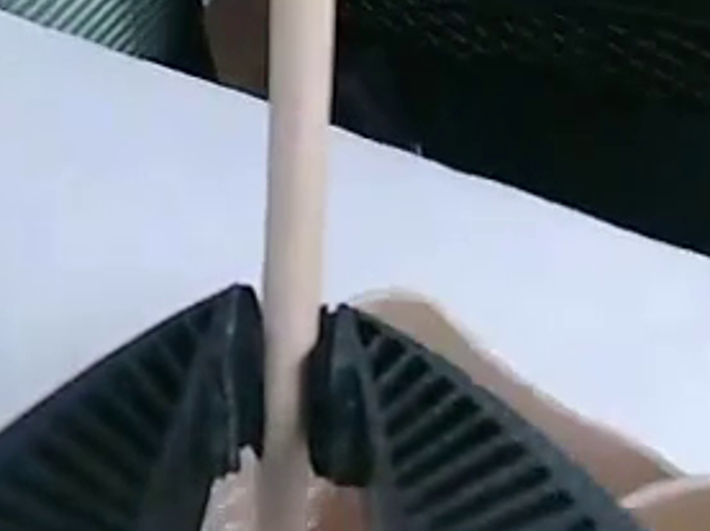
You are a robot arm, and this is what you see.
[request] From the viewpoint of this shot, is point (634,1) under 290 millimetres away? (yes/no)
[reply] no
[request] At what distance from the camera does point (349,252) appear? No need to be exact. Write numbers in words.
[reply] four hundred sixty-two millimetres
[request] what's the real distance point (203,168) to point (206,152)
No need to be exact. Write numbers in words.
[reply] nine millimetres
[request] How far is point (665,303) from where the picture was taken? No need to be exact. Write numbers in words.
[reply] four hundred fifty-three millimetres
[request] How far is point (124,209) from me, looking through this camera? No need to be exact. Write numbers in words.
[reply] four hundred seventy-five millimetres
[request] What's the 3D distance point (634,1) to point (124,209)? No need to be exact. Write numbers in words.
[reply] three hundred forty-eight millimetres
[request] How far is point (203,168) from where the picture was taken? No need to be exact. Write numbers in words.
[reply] four hundred ninety millimetres
